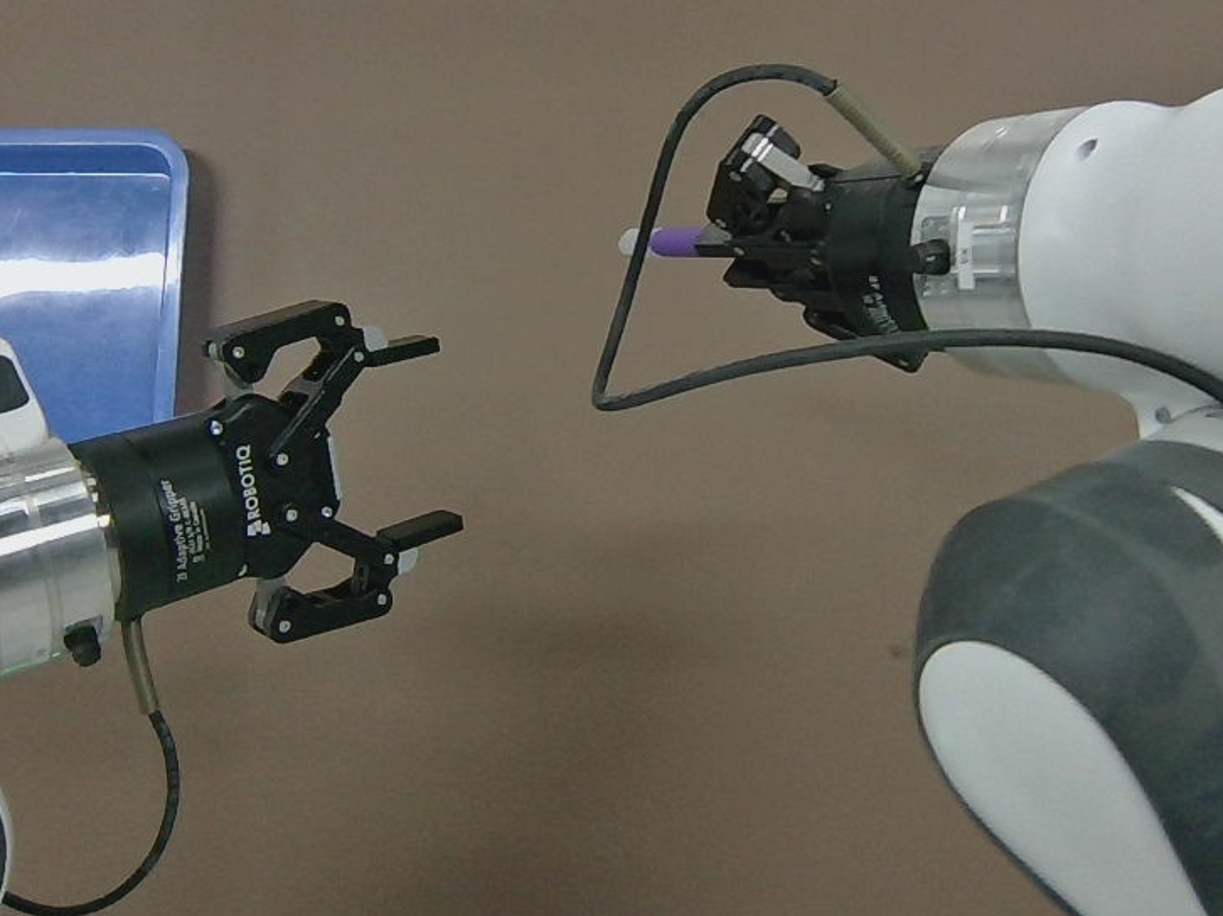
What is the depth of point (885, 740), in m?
0.844
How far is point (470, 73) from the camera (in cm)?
91.6
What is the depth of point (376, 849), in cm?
82.3
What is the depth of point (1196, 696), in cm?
24.2
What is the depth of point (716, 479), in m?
0.862
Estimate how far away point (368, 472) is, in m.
0.859
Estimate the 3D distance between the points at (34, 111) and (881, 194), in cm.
76.8
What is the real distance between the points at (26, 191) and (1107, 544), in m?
0.890
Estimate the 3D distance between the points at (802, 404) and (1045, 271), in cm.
55.5
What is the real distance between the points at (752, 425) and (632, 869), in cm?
33.0
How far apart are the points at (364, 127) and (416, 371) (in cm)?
19.7
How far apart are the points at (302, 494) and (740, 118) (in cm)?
50.2
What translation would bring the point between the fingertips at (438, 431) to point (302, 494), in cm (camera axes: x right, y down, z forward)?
-4.8, 2.3, -6.1
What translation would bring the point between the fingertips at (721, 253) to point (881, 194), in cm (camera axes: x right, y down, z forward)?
5.3, -1.1, -15.1
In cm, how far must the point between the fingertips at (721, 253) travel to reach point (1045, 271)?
24.3
